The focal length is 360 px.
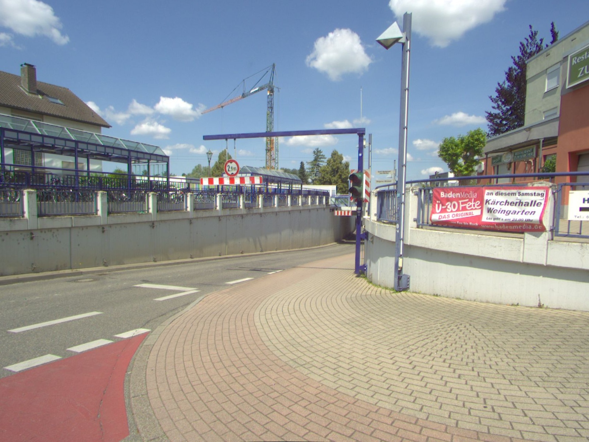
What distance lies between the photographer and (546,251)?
5401mm

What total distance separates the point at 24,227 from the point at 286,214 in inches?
792

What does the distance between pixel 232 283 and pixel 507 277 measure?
7.42m

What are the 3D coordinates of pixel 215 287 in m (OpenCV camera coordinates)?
(-2.21, 1.79, 10.05)

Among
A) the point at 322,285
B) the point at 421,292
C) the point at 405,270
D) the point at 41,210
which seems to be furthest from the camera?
the point at 41,210

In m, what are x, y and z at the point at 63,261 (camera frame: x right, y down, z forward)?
(-7.73, 1.30, 11.80)

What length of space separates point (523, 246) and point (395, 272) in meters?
3.07

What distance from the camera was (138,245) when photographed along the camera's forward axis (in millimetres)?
14848

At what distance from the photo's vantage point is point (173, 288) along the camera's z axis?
9658 mm

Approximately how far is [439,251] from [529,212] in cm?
171

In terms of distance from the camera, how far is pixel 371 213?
33.5ft

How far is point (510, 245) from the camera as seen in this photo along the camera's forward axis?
576cm

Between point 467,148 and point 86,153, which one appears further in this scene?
point 467,148

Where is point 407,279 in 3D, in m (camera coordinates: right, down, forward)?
(2.39, 1.20, 7.73)

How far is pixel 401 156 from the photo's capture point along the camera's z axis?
24.9 ft

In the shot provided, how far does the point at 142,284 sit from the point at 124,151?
922 centimetres

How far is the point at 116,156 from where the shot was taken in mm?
17751

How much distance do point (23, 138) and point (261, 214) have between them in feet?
47.7

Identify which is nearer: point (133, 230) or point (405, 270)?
point (405, 270)

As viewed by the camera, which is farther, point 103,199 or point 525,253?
point 103,199

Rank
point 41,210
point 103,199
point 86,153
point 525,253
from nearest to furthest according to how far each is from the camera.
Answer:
1. point 525,253
2. point 41,210
3. point 103,199
4. point 86,153

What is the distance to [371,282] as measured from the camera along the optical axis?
1039cm

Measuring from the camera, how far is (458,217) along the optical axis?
664 cm
